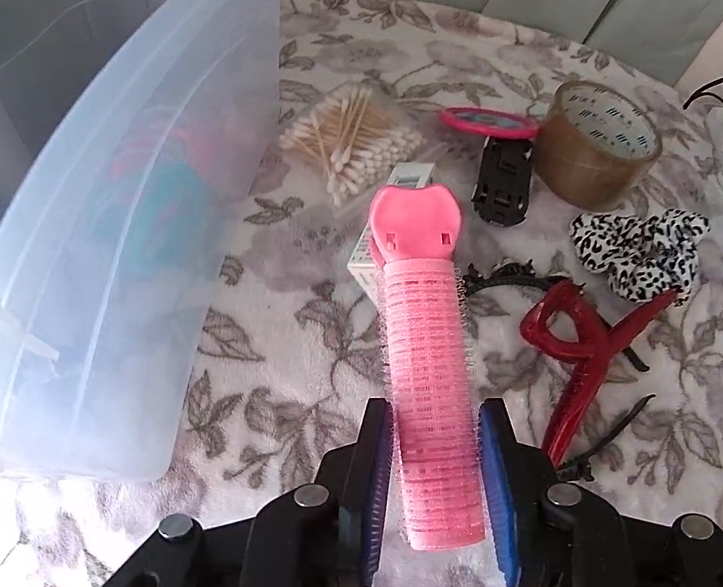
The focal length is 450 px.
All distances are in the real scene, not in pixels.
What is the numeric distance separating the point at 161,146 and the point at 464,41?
0.323 m

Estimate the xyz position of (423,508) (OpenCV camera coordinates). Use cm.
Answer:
(1.5, 5.7, 10.7)

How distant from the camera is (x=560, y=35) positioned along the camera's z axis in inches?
13.76

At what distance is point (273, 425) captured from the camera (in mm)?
207

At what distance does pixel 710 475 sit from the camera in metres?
0.189

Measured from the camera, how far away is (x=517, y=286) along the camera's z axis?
244 mm

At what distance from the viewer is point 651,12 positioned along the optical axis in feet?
0.938

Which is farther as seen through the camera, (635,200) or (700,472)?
(635,200)

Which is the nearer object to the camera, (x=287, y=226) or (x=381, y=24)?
(x=287, y=226)

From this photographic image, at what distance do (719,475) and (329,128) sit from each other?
32.8cm

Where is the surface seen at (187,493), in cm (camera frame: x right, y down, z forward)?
(-8.8, 9.6, 19.1)

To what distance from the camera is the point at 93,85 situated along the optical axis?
0.281 feet

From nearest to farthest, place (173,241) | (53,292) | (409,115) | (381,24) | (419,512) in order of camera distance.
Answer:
(53,292)
(419,512)
(173,241)
(409,115)
(381,24)

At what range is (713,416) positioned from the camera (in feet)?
0.676

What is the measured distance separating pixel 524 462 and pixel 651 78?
471 millimetres

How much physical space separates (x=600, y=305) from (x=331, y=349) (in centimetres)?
16.0

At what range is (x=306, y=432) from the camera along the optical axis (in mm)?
206

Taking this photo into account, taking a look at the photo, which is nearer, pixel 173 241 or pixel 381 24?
pixel 173 241

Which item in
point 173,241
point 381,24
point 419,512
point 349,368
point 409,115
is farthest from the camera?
point 381,24

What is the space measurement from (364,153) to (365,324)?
101mm

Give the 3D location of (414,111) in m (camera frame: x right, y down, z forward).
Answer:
(0.036, -0.134, 0.305)

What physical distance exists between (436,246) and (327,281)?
0.401 feet

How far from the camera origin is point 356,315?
0.233 meters
